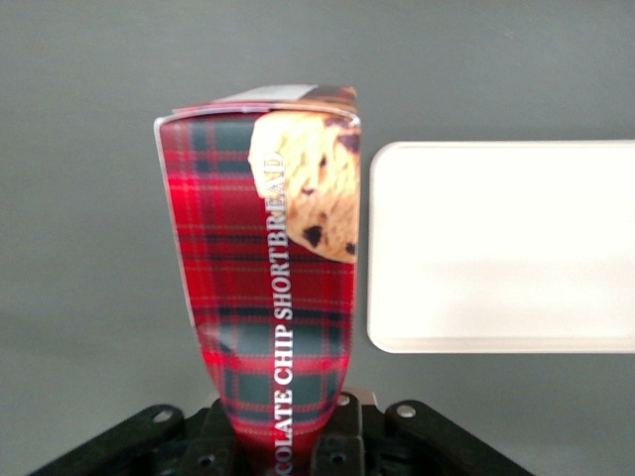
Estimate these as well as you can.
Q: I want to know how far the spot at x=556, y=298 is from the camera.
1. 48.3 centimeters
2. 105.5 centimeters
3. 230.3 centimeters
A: 1
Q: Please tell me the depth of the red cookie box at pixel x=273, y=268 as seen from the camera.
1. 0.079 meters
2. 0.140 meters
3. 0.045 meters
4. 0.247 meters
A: 1
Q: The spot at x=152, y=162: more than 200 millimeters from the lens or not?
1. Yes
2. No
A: 1
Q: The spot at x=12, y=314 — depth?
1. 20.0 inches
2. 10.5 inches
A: 1
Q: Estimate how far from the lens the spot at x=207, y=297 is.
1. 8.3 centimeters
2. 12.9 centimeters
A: 1
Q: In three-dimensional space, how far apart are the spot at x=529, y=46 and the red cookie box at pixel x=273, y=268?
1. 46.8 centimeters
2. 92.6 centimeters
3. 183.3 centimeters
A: 1
